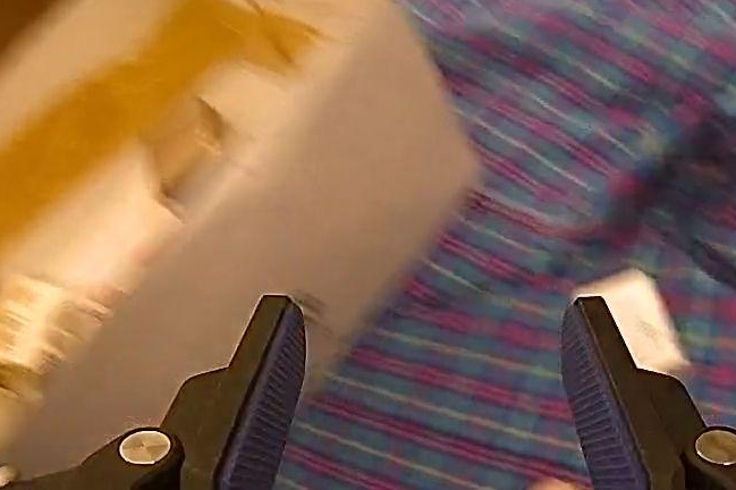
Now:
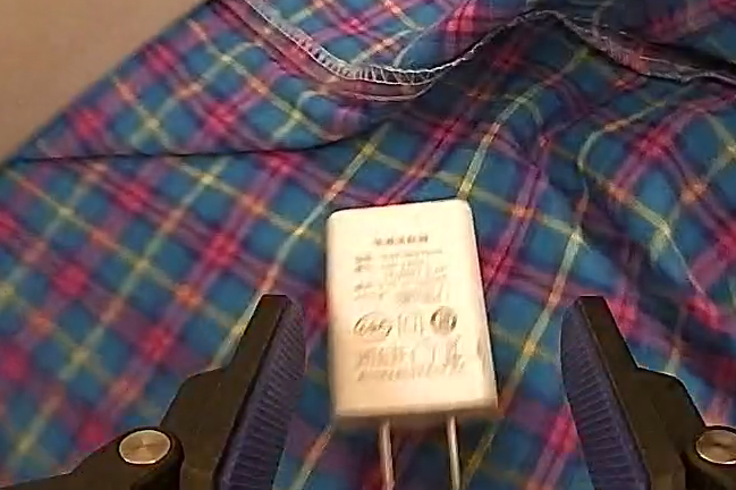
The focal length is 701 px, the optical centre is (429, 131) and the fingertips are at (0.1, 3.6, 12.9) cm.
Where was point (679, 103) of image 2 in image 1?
out of view
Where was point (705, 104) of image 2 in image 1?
out of view
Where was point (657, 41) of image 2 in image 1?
[719, 159]
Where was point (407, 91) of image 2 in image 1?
[601, 225]
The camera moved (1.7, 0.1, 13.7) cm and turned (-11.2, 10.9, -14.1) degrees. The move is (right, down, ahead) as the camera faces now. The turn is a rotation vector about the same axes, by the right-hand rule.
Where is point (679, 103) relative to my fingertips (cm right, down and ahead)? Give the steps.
Match in image 1: out of view, so can't triangulate
Depth by eye ≈ 14.5 cm
Right of the camera ≈ 5.4 cm
Down from the camera ≈ -0.6 cm
Offset = (right, down, depth) − fingertips = (5.4, -0.6, 14.5) − (0.1, 3.6, 12.9) = (5.3, -4.2, 1.6) cm
Between the fingers? no
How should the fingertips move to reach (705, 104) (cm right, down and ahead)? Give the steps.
Match in image 1: out of view, so can't triangulate
Depth by eye ≈ 14.2 cm
Right of the camera ≈ 5.9 cm
Down from the camera ≈ -0.6 cm
Offset = (right, down, depth) − fingertips = (5.9, -0.6, 14.2) − (0.1, 3.6, 12.9) = (5.8, -4.2, 1.3) cm
Between the fingers? no
